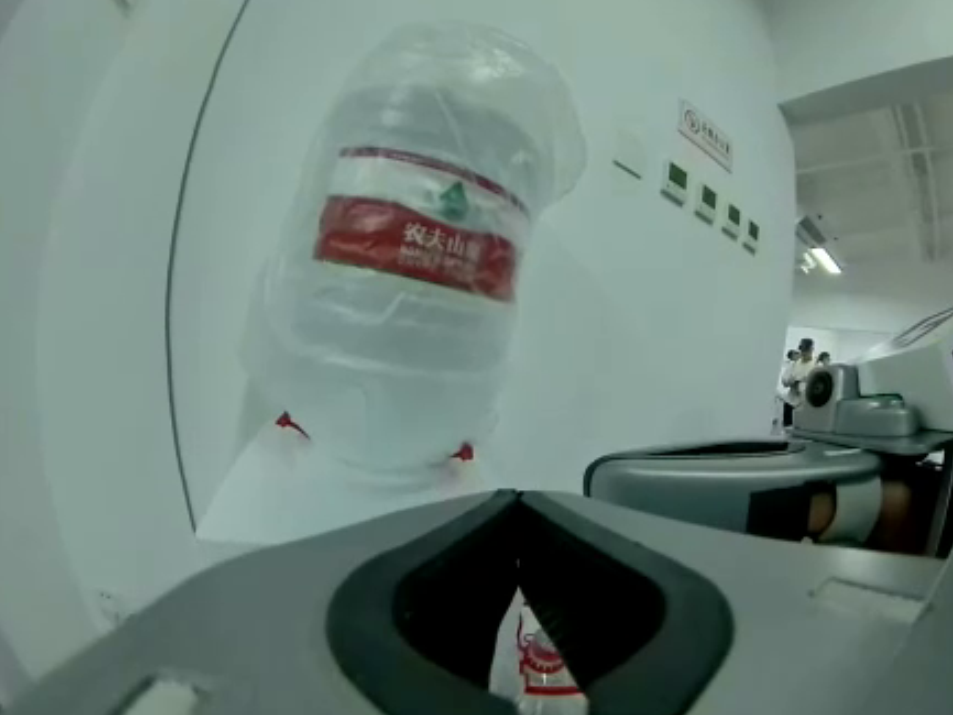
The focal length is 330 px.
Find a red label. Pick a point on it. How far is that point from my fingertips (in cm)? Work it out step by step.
Where the fingertips would meet: at (532, 488), depth: about 11.0 cm
Red label: at (381, 234), depth: about 23.2 cm
Forward = object depth - fingertip depth = 23.2 - 11.0 = 12.2 cm
Right of the fingertips: about -10.3 cm
Down from the fingertips: about -12.9 cm
Distance = sqrt(forward^2 + right^2 + down^2) = sqrt(12.2^2 + (-10.3)^2 + (-12.9)^2) = 20.5 cm
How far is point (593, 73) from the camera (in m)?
0.584
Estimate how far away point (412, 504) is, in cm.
28.5
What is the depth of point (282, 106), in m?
0.357
